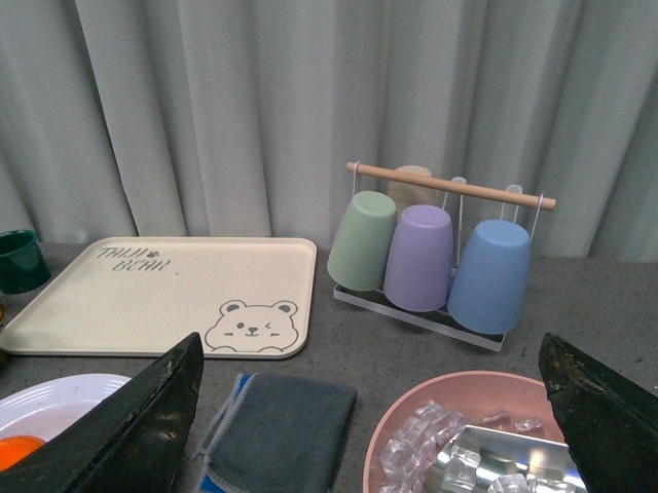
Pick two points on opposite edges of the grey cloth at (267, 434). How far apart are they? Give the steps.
Real size ≈ 12.3 cm
Edges: (210, 430), (340, 440)
Size in the image = √((340 − 210)² + (440 − 430)²) = 130 px
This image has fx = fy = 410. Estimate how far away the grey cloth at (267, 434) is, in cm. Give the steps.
Distance from the camera = focal length × real size / size in the image = 410 × 12.3 / 130 = 38.8 cm
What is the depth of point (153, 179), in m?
0.636
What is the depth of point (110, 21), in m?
0.506
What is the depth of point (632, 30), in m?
0.509
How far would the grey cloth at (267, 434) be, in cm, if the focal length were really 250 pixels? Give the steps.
Distance from the camera = focal length × real size / size in the image = 250 × 12.3 / 130 = 23.7 cm
